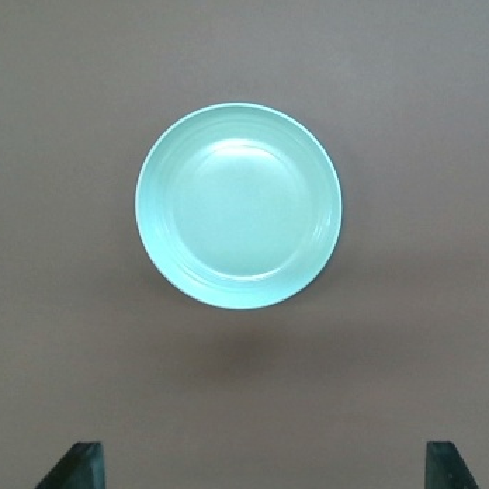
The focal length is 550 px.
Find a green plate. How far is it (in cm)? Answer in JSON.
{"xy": [238, 200], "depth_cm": 54.0}
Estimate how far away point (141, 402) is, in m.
0.582
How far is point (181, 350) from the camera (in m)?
0.572
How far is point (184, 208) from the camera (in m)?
0.541
